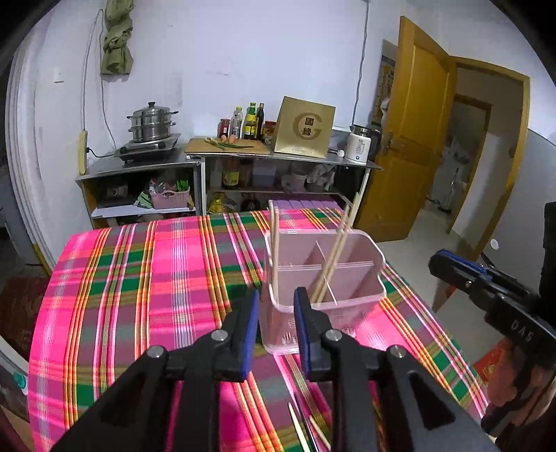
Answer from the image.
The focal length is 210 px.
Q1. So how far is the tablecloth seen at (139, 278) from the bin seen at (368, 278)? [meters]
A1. About 0.380 m.

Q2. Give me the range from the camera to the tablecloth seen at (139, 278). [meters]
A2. About 0.330 m.

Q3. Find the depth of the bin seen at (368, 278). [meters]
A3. About 0.270 m.

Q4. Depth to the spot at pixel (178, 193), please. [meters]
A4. About 1.016 m.

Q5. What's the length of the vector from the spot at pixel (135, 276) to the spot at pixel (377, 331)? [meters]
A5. About 0.441 m.

